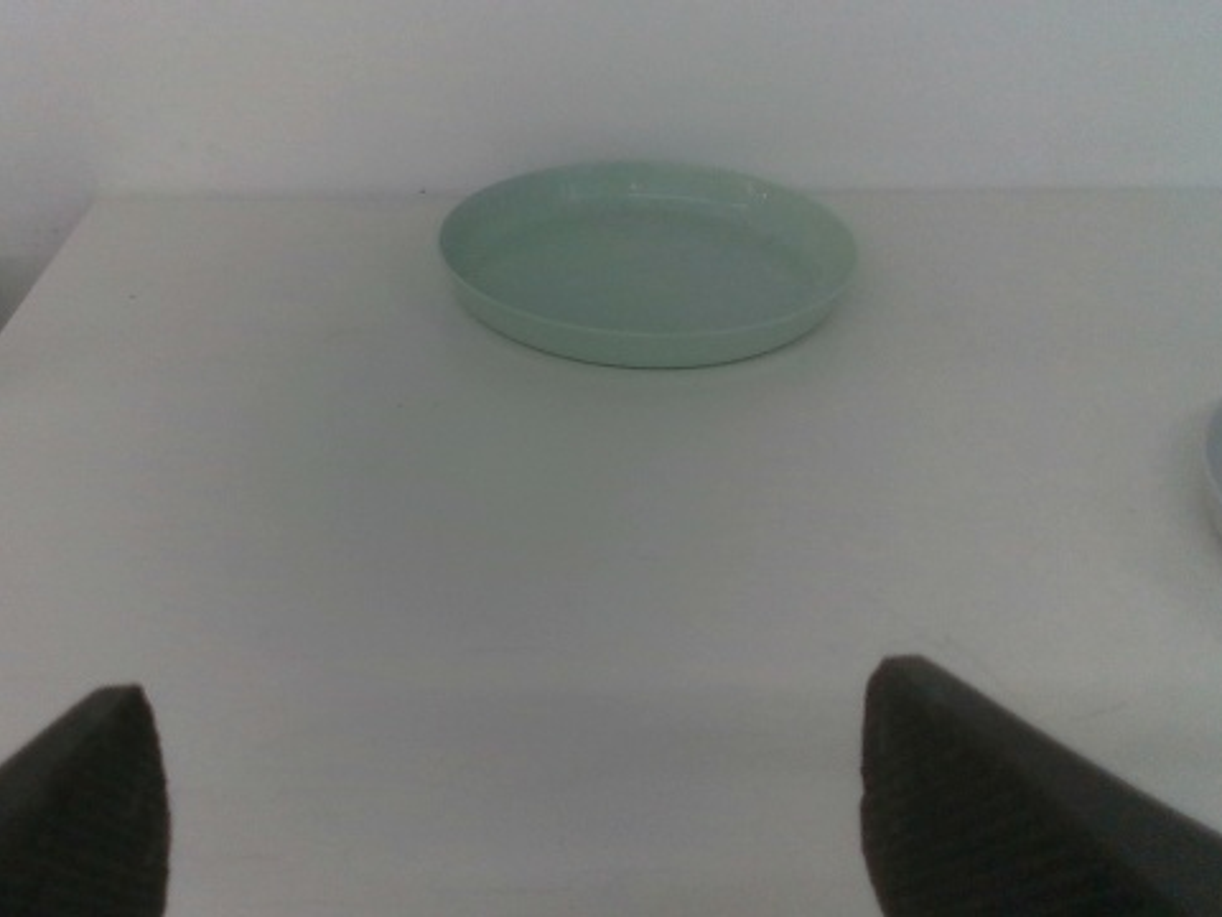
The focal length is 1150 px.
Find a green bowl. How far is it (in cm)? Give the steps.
Location: (630, 263)
Endpoints: (449, 264), (851, 264)
Span in the image = 851 − 449 = 402 px
Physical span ≈ 18.0 cm
Distance = focal length × physical span ÷ span in the image = 1150 × 18.0 ÷ 402 = 51.5 cm
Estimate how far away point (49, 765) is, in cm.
9.6
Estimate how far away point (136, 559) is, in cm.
36.8
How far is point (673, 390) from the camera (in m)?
0.453
